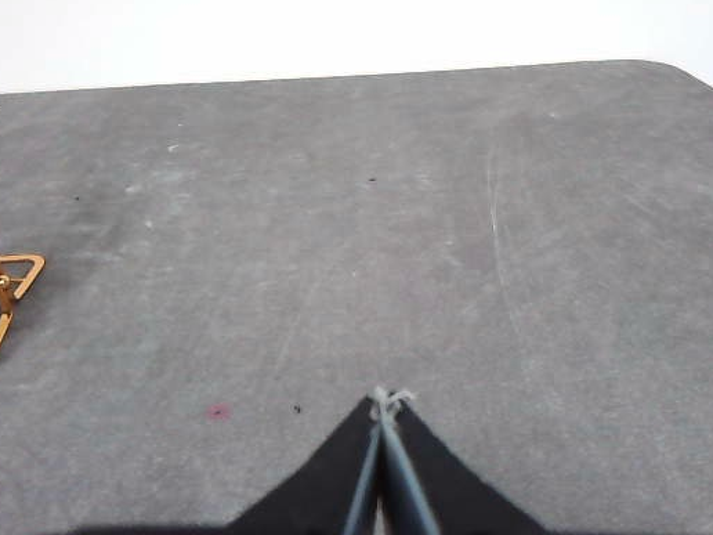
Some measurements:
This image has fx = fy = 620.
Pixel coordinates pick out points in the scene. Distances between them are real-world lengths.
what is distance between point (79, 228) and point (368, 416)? I'd say 384mm.
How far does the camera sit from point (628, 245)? About 396mm from the camera.
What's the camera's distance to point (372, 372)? I'd estimate 308mm.
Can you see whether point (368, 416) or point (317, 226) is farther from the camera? Point (317, 226) is deeper.
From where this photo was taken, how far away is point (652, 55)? 734mm.
